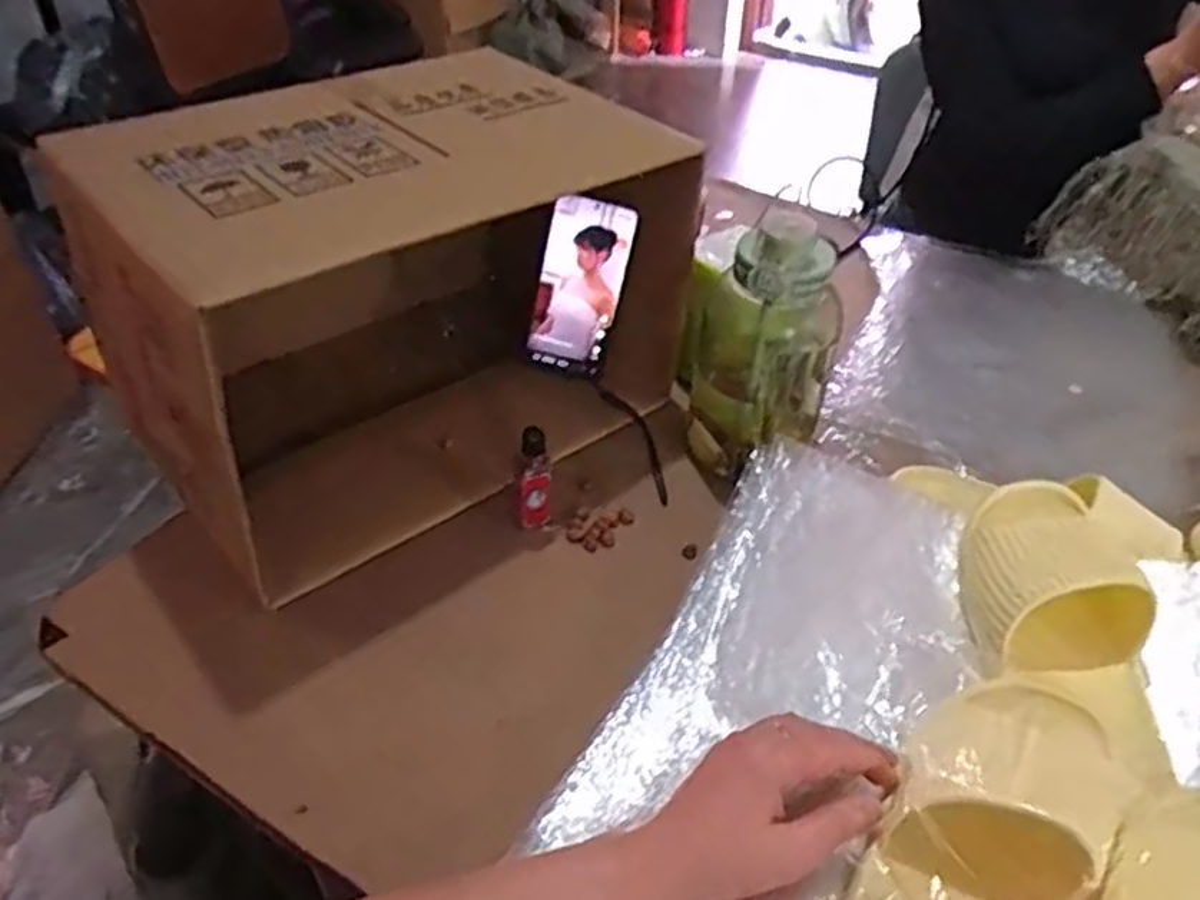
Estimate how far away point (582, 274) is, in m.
0.777
